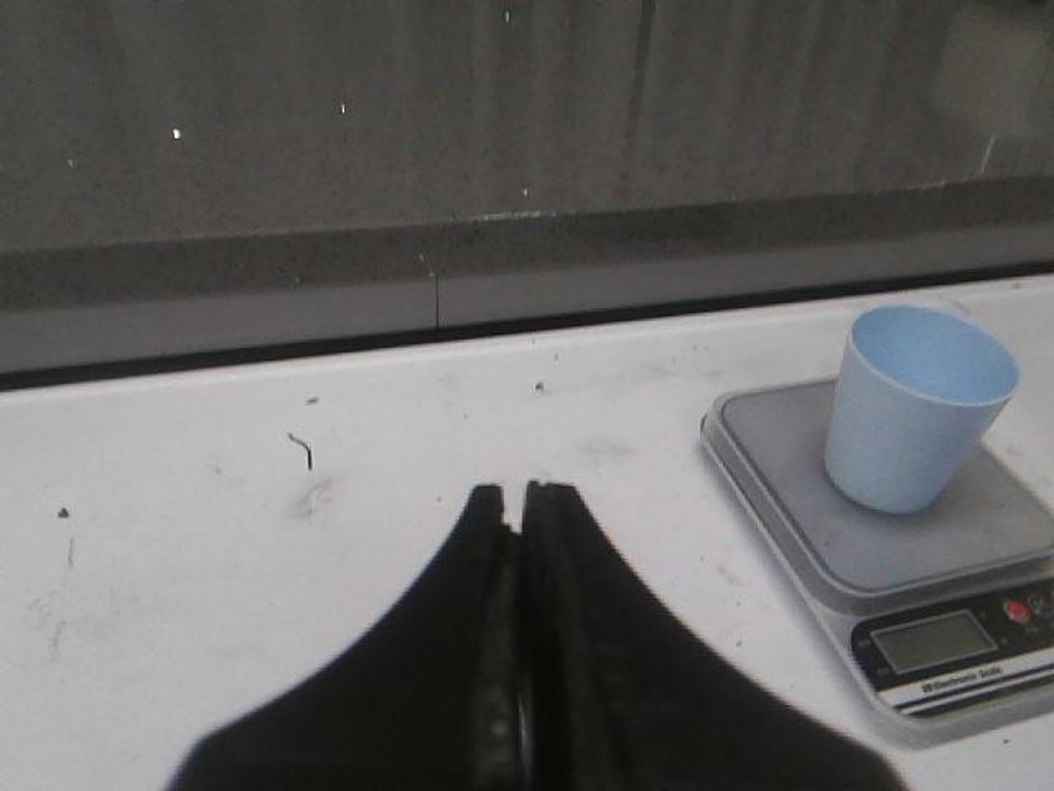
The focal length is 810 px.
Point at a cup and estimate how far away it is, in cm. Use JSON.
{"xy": [901, 460], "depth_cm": 38.0}
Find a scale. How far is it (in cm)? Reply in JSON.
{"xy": [931, 600], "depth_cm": 38.9}
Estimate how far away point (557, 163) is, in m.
0.586
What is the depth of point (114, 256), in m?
0.474
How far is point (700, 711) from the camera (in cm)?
6.5
